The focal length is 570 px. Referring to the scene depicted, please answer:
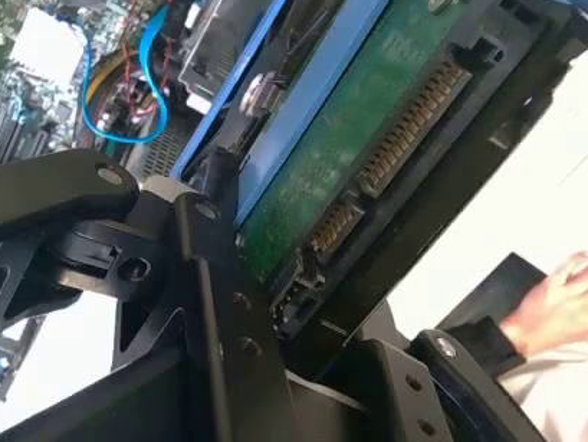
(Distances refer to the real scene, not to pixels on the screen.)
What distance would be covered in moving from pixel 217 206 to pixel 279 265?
1.9 centimetres

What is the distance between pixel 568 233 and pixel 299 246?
2.155ft

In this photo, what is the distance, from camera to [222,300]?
89mm

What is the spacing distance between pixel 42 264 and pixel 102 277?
0.011m

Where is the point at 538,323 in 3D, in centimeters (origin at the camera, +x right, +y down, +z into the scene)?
(30.0, 12.6, 72.9)

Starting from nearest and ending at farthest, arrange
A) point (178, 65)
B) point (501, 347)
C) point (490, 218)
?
point (178, 65)
point (490, 218)
point (501, 347)

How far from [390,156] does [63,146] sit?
0.404 m

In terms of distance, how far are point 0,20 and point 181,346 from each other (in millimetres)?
400

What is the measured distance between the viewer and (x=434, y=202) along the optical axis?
99 mm

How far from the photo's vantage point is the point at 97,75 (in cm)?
35.9

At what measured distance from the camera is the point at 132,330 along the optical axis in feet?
0.357

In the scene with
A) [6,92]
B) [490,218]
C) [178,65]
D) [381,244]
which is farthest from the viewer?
[490,218]

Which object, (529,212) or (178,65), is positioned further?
(529,212)

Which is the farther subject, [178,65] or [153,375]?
[178,65]

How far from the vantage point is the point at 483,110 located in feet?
0.303

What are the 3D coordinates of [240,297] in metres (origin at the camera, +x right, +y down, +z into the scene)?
(-0.009, 0.012, 0.093)

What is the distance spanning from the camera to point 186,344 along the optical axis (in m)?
0.086

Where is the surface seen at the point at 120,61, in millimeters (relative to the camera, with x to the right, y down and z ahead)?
(-114, -105, 364)

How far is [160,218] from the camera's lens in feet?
0.372

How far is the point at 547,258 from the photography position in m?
0.711

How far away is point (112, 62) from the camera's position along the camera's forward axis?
362mm

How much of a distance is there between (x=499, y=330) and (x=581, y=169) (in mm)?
296

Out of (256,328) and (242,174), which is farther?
(242,174)
